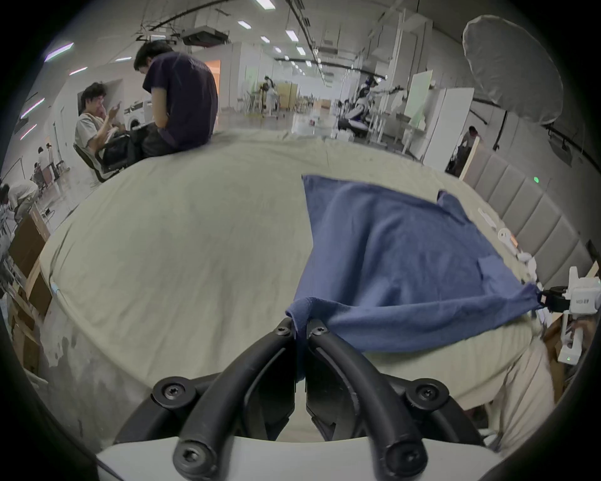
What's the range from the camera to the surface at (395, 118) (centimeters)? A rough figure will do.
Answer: That's 285 centimeters.
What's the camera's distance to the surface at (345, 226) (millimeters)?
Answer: 309 millimeters.
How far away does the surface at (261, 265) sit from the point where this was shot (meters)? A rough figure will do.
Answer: 0.24 meters from the camera.
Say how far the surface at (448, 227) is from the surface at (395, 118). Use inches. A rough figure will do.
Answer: Best guess: 154 inches.
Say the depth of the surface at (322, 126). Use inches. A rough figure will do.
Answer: I'd estimate 155 inches.
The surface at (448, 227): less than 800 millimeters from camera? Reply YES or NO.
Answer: YES
